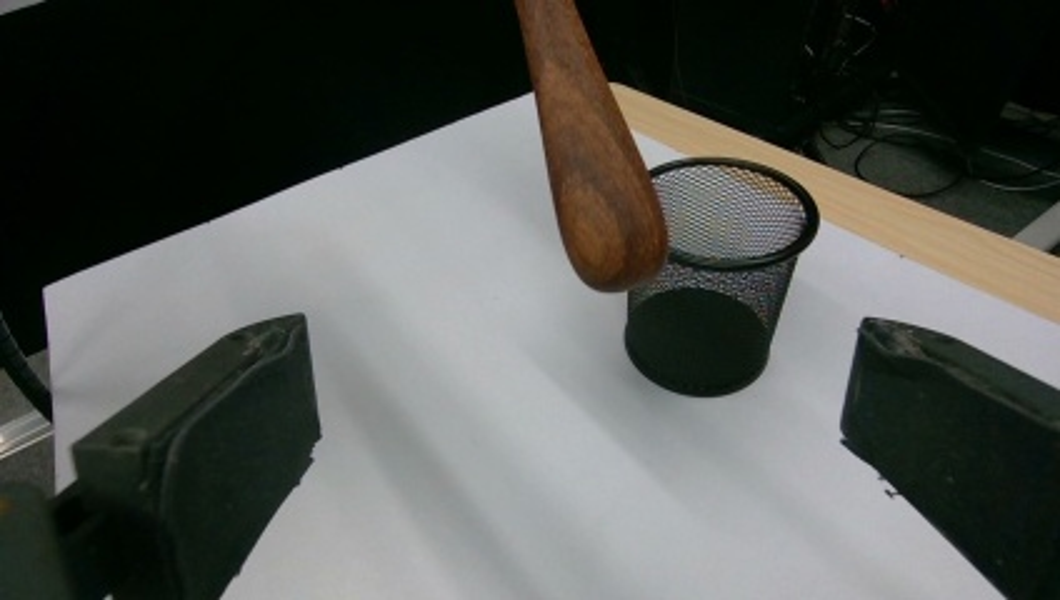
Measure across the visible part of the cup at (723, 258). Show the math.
Real size ≈ 12.7 cm
Opposite edges: (698, 396), (741, 160)
Size in pixels = √((741 - 698)² + (396 - 160)²) = 240 px
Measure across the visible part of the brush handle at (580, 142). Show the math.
Real size ≈ 2.4 cm
Opposite edges: (545, 151), (628, 131)
Size in pixels = √((628 - 545)² + (151 - 131)²) = 85 px
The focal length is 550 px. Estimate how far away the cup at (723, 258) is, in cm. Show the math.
Distance from the camera = focal length × real size / size in pixels = 550 × 12.7 / 240 = 29.1 cm
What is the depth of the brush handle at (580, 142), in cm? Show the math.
Distance from the camera = focal length × real size / size in pixels = 550 × 2.4 / 85 = 15.5 cm
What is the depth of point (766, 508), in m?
0.25
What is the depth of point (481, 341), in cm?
34.2
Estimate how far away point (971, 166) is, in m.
1.48
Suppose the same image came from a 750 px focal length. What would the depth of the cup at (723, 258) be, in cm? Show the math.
Distance from the camera = focal length × real size / size in pixels = 750 × 12.7 / 240 = 39.7 cm
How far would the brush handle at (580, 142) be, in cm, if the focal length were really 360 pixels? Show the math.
Distance from the camera = focal length × real size / size in pixels = 360 × 2.4 / 85 = 10.2 cm
